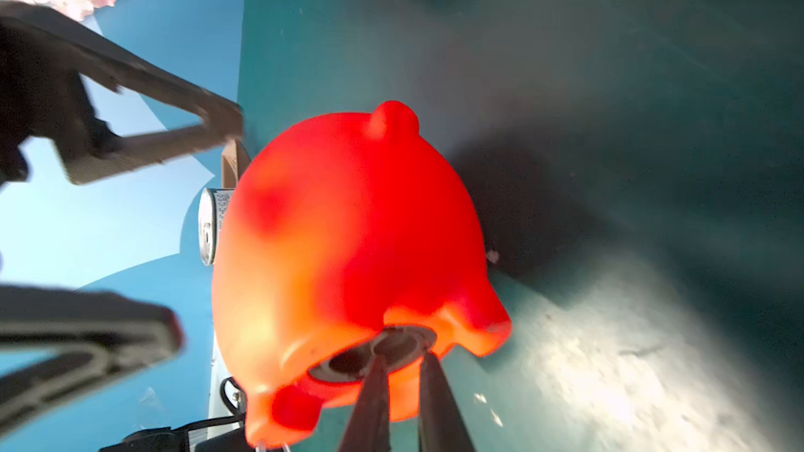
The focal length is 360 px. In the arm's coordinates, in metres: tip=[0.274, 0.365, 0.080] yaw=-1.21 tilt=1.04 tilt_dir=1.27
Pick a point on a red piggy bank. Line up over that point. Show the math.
Red piggy bank: at (353, 274)
Spot straight below the gripper: (489, 350)
Gap right in the image ≈ -0.005 m
Gap up in the image ≈ 0.026 m
Image right, in the arm's axes = (cos(yaw), sin(yaw)) = (cos(-1.21), sin(-1.21)) = (0.353, -0.936)
Image up, in the arm's axes = (-sin(yaw), cos(yaw)) = (0.936, 0.353)
Move = gap right * image right + gap up * image up = -0.005 * (0.353, -0.936) + 0.026 * (0.936, 0.353) = (0.023, 0.014) m
New position = tip + move = (0.274, 0.365) + (0.023, 0.014) = (0.297, 0.379) m
Distance to move = sqrt(0.023^2 + 0.014^2) = 0.027 m
Lined up to begin with (within 0.02 m)? 0.027 >= 0.02, so no
